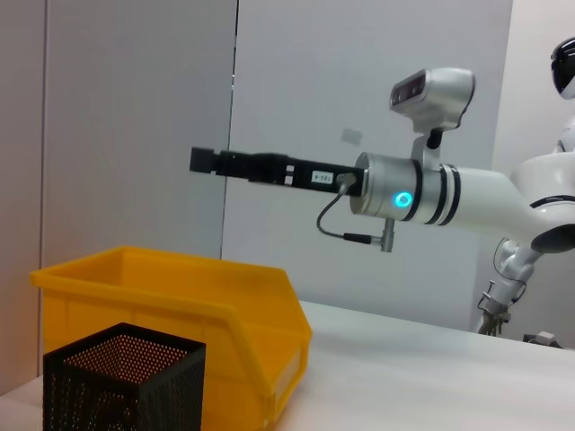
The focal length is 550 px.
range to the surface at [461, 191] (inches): 20.7
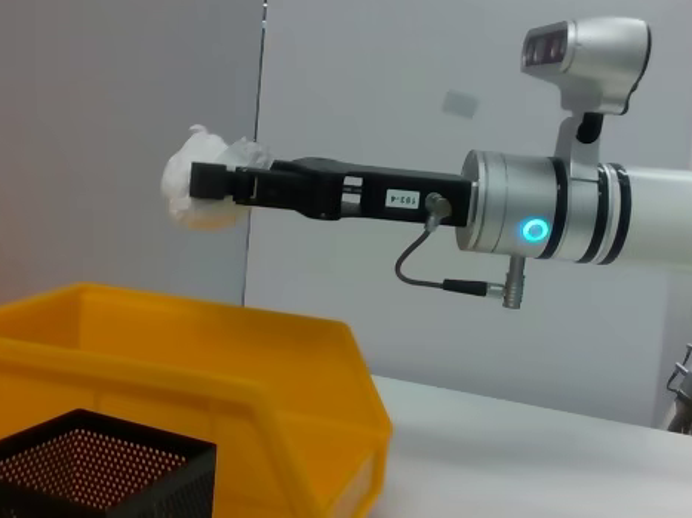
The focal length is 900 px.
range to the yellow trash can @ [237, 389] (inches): 16.4
